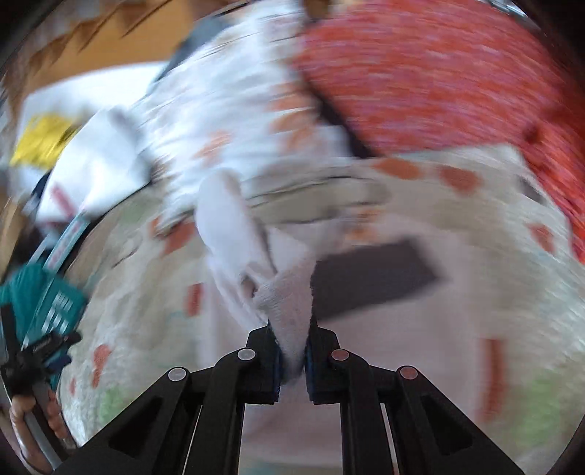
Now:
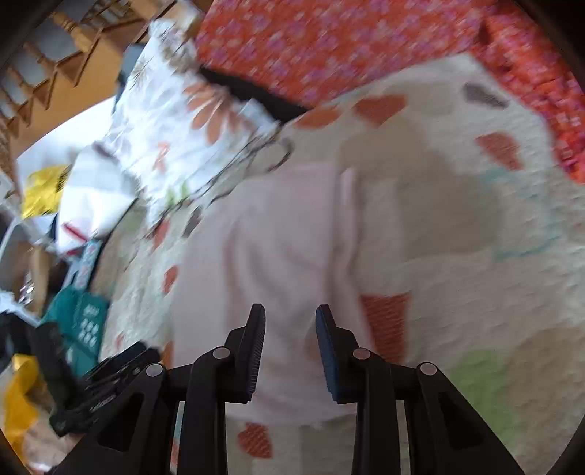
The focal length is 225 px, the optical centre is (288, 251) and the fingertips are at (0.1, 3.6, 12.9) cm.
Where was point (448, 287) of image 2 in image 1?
[520, 333]
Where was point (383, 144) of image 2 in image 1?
[471, 215]
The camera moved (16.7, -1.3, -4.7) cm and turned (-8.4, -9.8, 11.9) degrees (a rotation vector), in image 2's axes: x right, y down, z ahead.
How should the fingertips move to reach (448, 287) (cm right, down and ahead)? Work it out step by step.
Match in image 1: (520, 333)
Lens distortion: too large to triangulate
Estimated depth ≈ 14.0 cm
Right of the camera ≈ 12.3 cm
Down from the camera ≈ 2.7 cm
From the fingertips = (right, down, depth) - fingertips = (12.3, 2.7, 14.0) - (0.1, 3.6, 12.9) = (12.2, -0.9, 1.1) cm
Would the fingertips close on that exact spot? no
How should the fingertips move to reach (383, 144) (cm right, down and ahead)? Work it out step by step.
Match in image 1: (471, 215)
Lens distortion: too large to triangulate
Estimated depth ≈ 23.1 cm
Right of the camera ≈ 11.4 cm
Down from the camera ≈ -12.8 cm
From the fingertips = (right, down, depth) - fingertips = (11.4, -12.8, 23.1) - (0.1, 3.6, 12.9) = (11.3, -16.4, 10.2) cm
Would the fingertips close on that exact spot? no
